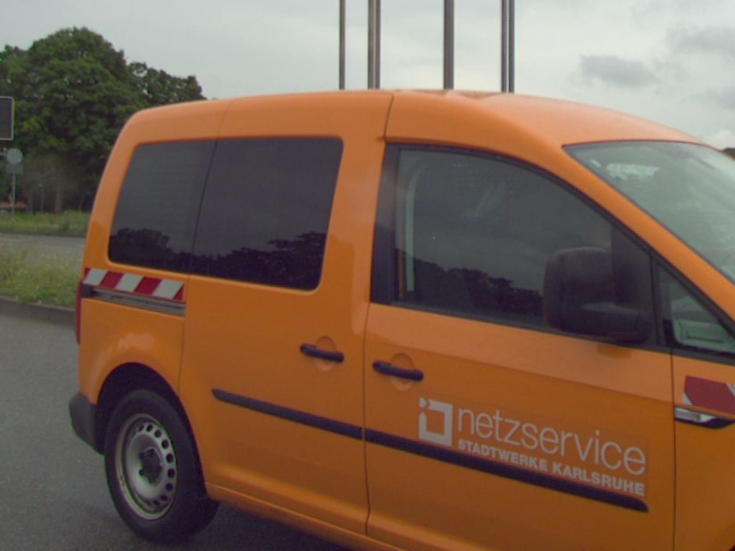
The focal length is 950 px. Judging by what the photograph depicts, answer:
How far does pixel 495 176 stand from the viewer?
457 cm

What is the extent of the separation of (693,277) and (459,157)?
4.21ft

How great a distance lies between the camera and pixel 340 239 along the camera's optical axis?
181 inches

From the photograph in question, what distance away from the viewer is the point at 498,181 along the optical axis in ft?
14.8

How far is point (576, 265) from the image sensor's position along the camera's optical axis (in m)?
3.94

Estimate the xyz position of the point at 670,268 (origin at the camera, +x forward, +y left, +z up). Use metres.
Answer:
(3.91, -1.24, 0.03)

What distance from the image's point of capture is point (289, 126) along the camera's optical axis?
3.95 meters

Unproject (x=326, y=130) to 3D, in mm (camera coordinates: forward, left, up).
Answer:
(3979, 165, 600)

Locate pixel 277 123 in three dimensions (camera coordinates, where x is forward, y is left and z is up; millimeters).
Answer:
(3926, 369, 620)

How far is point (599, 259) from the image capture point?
3.74 meters

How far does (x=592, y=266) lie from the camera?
3999 millimetres

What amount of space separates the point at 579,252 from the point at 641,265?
0.24 m

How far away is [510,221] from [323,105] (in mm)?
1070

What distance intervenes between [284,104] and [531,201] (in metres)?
1.23

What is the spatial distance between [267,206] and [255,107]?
2.54 ft

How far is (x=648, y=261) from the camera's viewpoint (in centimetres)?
399

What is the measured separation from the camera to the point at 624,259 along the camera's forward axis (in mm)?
3888
